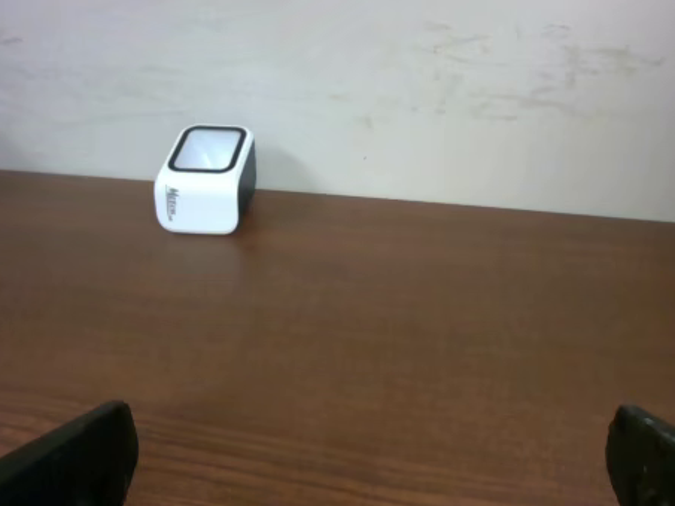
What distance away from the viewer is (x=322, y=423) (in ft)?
1.025

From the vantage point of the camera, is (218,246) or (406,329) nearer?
(406,329)

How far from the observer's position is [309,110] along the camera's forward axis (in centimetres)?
59.3

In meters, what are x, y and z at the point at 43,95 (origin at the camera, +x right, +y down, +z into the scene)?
(-0.382, -0.206, 0.653)

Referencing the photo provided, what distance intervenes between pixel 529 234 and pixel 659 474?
0.500 m

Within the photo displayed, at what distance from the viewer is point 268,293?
0.442 meters

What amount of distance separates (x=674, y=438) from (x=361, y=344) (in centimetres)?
31.2

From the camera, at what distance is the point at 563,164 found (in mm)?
557

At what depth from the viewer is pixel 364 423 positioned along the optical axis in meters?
0.312

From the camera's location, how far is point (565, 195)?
576mm

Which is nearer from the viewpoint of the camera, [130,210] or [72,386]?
[72,386]

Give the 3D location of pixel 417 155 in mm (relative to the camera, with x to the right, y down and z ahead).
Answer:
(100, -121, 592)

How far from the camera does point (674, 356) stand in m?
0.362

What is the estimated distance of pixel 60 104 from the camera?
25.76 inches

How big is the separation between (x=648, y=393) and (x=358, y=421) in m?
0.209

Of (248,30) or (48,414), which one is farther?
(248,30)

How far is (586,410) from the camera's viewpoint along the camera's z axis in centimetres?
31.7

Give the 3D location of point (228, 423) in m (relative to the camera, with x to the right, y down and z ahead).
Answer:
(-0.069, 0.109, 0.313)

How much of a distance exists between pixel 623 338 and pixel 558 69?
0.298 m

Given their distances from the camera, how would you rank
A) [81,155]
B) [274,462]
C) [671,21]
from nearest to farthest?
[274,462]
[671,21]
[81,155]

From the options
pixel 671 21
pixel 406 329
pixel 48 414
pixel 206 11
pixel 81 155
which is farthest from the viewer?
pixel 81 155

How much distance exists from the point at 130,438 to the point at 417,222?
1.630 ft

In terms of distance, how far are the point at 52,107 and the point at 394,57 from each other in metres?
0.455
